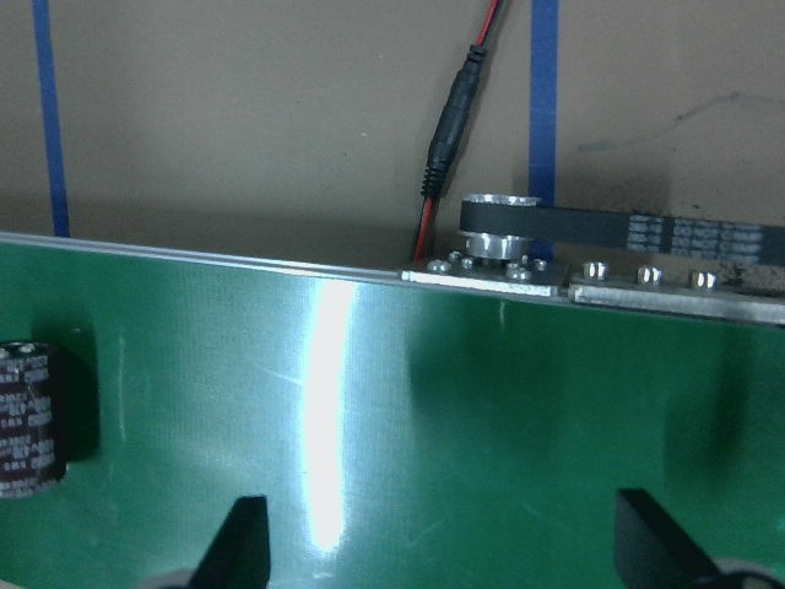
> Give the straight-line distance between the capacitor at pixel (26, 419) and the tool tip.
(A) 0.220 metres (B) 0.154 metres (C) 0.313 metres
B
